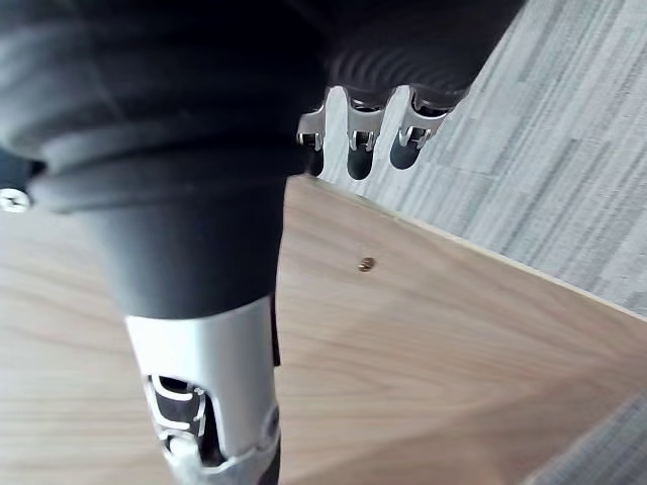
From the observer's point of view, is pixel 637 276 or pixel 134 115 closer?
pixel 134 115

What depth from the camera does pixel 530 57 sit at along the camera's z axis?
78.8 centimetres

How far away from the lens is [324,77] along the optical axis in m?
0.06

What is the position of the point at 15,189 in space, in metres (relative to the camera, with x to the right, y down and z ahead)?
(-0.091, -0.020, 0.091)

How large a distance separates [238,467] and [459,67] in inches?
4.29

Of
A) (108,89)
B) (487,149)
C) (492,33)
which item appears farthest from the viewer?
(487,149)

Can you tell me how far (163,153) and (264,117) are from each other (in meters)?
0.02

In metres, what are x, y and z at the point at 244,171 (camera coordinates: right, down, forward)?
(-0.011, -0.013, 0.048)

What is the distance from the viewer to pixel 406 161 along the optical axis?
0.17m

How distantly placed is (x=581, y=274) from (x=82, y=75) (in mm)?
812

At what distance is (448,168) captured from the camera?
948 millimetres

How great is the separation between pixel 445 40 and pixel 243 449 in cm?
9.8

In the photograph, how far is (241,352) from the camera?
6.0cm

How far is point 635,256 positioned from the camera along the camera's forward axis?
1.779ft

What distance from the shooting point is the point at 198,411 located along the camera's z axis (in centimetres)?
6.2

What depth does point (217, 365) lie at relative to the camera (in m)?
0.06

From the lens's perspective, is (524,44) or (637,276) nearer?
(637,276)
